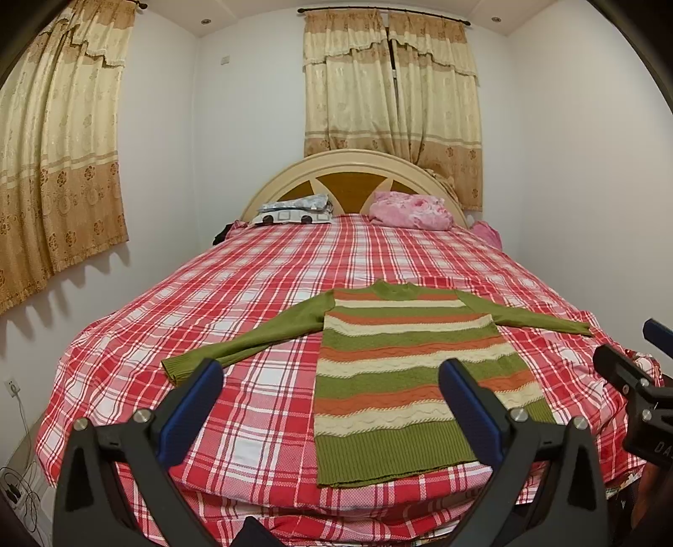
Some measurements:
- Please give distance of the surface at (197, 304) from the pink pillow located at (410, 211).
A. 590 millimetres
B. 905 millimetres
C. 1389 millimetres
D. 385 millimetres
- C.
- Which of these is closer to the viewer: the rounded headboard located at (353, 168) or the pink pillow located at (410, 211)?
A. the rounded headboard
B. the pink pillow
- B.
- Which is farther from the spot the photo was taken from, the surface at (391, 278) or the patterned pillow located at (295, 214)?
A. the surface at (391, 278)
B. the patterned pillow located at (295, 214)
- B.
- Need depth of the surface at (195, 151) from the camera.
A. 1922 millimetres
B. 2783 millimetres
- A.
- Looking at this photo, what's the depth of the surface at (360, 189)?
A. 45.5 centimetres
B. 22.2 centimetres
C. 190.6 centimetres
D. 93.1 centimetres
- C.
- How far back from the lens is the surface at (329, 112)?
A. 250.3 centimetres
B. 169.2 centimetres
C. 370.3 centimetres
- B.
